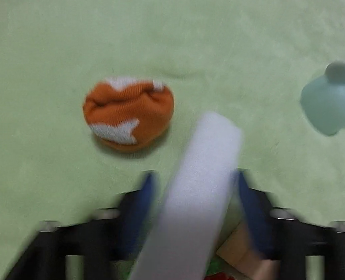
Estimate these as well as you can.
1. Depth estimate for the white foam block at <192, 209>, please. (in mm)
101
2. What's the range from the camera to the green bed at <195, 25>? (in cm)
19.8
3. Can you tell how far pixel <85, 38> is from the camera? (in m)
0.177
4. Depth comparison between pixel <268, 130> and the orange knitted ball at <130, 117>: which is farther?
pixel <268, 130>
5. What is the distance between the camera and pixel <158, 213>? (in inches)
4.0
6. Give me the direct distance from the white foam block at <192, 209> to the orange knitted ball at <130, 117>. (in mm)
57
